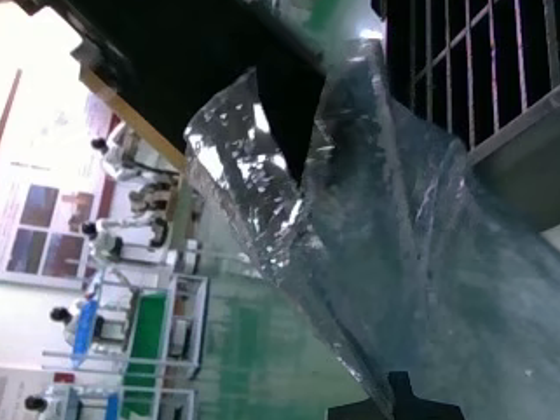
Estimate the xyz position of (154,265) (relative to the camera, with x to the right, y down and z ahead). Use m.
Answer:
(-1.247, 0.549, 7.217)

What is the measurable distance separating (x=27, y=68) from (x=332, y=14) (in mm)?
4963

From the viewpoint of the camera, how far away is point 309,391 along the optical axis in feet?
12.10

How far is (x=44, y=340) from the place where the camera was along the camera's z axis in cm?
745.8

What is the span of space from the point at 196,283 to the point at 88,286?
3.906 feet

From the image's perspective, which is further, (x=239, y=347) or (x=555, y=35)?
(x=239, y=347)

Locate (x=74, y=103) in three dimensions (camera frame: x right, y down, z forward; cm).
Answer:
(-233.8, -123.3, 809.3)

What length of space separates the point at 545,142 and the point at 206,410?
6.03 meters

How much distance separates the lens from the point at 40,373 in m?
7.34

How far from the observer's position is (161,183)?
5.01 m

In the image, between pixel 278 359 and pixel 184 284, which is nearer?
pixel 278 359

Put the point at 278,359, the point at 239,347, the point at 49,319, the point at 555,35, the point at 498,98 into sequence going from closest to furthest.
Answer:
1. the point at 555,35
2. the point at 498,98
3. the point at 278,359
4. the point at 239,347
5. the point at 49,319

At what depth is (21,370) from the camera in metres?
7.33

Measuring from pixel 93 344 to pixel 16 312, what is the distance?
1259 millimetres

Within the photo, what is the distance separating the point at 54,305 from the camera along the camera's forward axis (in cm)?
757.2

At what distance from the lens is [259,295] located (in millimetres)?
5139

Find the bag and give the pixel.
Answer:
(508, 325)

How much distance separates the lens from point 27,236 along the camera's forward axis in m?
7.69
